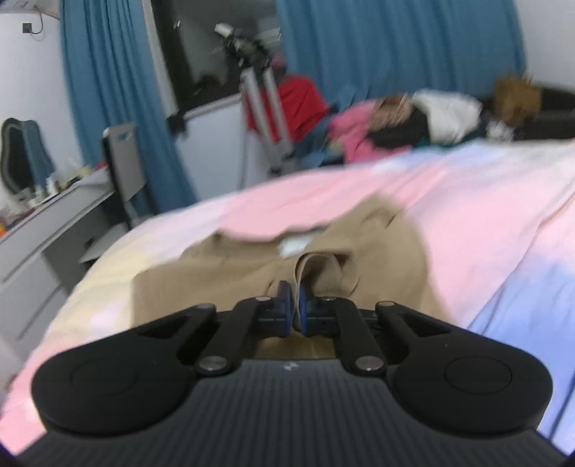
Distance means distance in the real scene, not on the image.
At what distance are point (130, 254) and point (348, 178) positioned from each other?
0.361m

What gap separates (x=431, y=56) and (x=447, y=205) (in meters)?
1.410

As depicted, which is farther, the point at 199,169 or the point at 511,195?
the point at 199,169

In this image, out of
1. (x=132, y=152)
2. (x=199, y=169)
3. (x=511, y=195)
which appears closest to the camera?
(x=511, y=195)

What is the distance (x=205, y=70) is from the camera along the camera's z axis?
4.823 feet

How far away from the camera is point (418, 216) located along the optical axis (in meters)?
0.268

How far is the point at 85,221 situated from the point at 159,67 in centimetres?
112.2

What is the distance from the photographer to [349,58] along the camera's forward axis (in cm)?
121.7

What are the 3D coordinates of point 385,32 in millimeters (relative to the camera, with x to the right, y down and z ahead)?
(515, -1057, 1134)

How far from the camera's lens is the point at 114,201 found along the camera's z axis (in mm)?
1626

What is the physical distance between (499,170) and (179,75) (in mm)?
1818

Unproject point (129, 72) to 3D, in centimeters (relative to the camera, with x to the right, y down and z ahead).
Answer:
(-101.7, -94.9, 124.6)

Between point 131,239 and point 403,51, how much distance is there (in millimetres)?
1535

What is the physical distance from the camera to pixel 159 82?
1347mm

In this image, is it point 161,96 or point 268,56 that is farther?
point 161,96

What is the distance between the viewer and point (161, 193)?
61.43 inches

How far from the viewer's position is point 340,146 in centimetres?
117.4

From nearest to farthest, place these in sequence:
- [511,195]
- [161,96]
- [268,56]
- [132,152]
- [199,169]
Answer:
[511,195] → [268,56] → [132,152] → [161,96] → [199,169]

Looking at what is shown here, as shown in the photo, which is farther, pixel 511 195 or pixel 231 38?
pixel 231 38

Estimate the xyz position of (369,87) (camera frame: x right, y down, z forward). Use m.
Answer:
(0.423, -0.746, 1.285)

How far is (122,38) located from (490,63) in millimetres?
2300

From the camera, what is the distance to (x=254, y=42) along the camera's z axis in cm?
92.2

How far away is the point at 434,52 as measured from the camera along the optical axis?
112.9 centimetres
